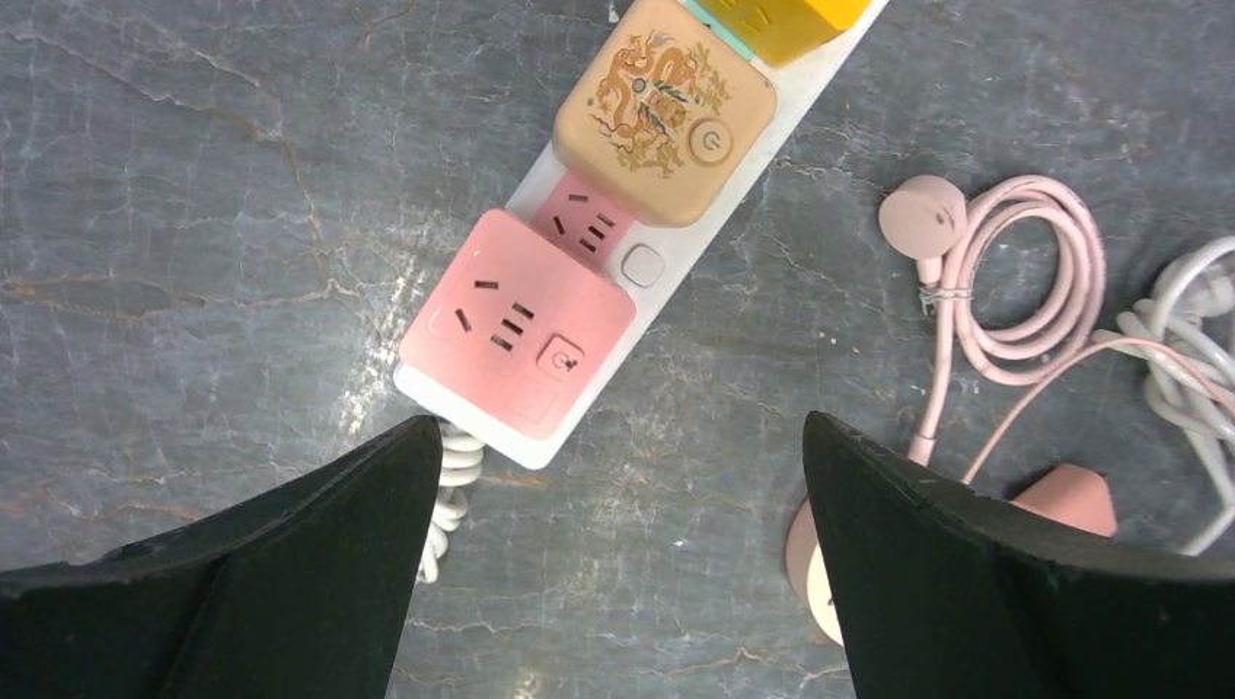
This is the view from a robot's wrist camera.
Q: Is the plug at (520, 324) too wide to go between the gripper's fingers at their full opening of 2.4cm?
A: Yes
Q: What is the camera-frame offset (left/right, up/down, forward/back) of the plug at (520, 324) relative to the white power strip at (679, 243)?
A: 5.6cm to the left, then 3.6cm down, then 6.1cm back
